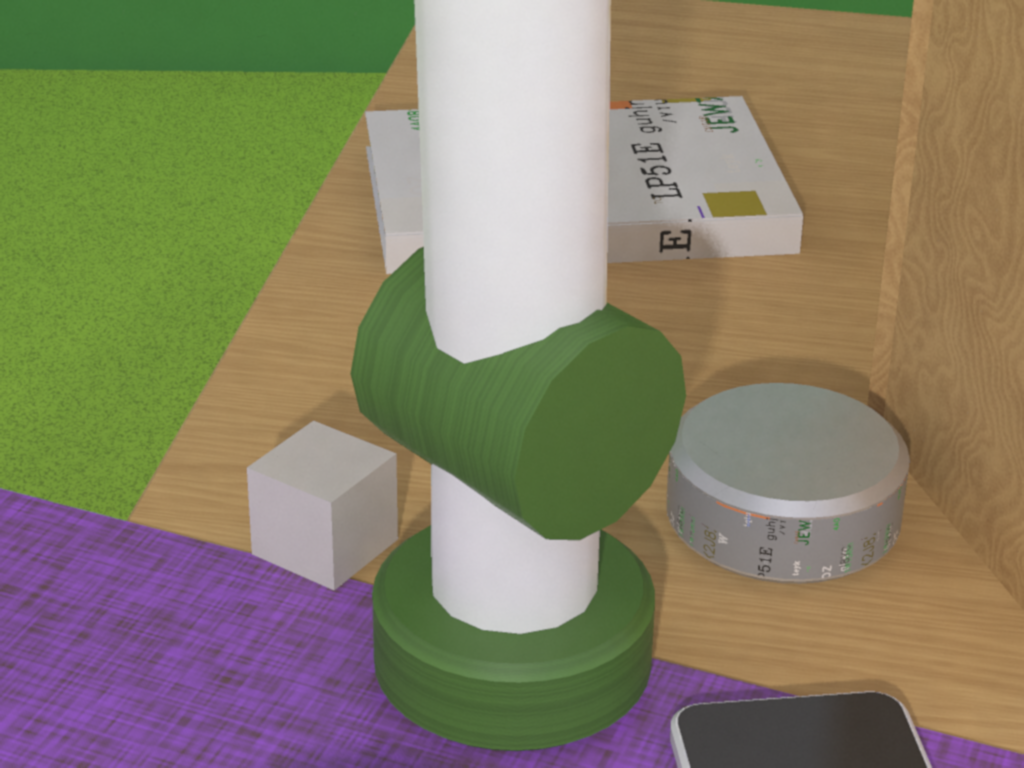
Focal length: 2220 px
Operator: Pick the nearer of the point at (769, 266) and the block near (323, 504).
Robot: The block near (323, 504)
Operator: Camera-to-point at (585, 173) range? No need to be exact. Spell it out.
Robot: Six hundred fourteen millimetres
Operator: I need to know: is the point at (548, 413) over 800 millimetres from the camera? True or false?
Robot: False
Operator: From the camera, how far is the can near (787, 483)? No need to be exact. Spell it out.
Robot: Seven hundred sixty-six millimetres
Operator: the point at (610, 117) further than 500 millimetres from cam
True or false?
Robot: True
